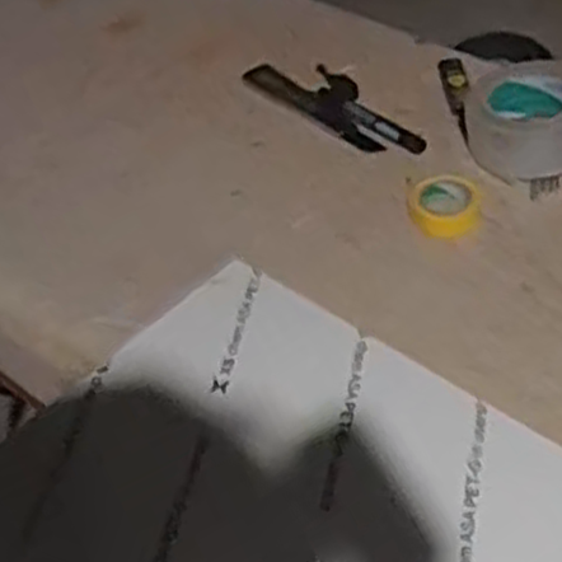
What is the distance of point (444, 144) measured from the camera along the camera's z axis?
85.8 cm

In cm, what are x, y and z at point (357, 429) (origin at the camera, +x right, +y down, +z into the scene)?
(5.0, 9.7, 61.6)

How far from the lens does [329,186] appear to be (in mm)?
846

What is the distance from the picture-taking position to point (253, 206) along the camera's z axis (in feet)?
2.78

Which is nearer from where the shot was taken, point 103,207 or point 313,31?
point 103,207

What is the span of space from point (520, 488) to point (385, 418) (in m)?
0.10

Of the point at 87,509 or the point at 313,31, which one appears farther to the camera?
the point at 313,31

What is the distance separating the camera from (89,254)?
2.698ft

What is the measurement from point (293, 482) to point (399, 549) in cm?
8.1

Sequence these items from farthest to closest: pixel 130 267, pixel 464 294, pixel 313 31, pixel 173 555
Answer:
pixel 313 31 > pixel 130 267 > pixel 464 294 > pixel 173 555

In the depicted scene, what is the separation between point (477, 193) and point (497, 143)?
0.07 meters

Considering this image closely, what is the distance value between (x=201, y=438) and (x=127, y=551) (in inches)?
3.49

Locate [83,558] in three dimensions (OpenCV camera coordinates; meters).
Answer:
(-0.116, 0.163, 0.562)

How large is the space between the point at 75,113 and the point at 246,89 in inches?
6.51

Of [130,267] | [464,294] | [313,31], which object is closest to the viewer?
[464,294]

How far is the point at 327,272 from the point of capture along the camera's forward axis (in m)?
0.77

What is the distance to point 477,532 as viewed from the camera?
0.55 meters

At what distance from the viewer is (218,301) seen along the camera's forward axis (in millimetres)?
705

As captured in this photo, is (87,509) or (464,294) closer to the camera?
(87,509)

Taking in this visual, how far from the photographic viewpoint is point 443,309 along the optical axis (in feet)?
2.29

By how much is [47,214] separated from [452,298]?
36.6cm

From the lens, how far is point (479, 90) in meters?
0.86

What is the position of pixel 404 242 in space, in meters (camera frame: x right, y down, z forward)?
(0.100, -0.031, 0.772)
